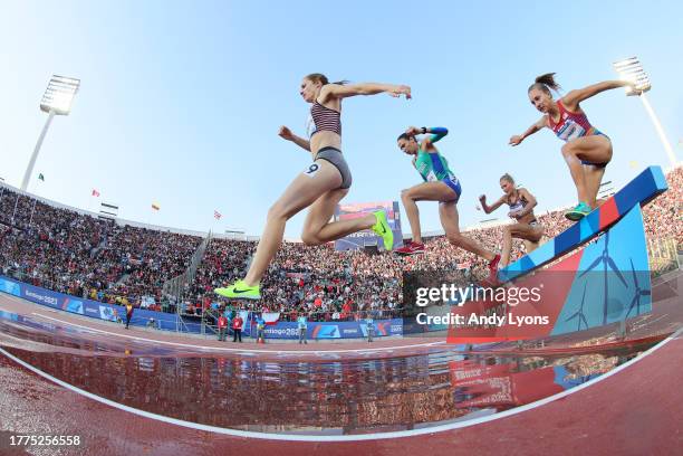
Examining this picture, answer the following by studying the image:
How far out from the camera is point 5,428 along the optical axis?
6.62 ft

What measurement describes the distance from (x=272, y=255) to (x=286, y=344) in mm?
14295

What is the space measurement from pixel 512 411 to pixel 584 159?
3868mm

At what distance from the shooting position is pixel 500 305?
8898 mm

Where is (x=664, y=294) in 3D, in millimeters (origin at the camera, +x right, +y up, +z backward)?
(10373, -2132, -11539)

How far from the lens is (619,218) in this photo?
4.96 m

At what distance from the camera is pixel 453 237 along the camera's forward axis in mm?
6012

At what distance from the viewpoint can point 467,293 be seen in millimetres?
9062

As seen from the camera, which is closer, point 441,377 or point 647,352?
point 647,352

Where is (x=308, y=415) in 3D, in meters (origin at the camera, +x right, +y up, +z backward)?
(-0.25, -1.43, -2.75)

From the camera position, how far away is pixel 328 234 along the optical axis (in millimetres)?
3840

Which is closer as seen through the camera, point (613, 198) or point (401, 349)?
point (613, 198)

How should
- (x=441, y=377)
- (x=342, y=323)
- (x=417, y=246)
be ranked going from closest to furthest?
(x=441, y=377) < (x=417, y=246) < (x=342, y=323)

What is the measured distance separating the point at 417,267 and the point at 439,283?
611 cm

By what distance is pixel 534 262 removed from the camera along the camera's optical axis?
21.1 feet

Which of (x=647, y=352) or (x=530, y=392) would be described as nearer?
(x=530, y=392)

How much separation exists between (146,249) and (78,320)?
12796 mm

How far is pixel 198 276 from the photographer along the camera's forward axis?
84.2 feet

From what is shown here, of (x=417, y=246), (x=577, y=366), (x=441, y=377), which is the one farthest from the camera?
(x=417, y=246)

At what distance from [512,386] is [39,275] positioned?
2460 centimetres

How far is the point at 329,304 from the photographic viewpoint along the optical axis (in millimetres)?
23250

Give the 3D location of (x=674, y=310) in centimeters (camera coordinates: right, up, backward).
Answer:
(710, -175, -766)

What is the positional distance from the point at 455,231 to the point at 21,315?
15962 millimetres
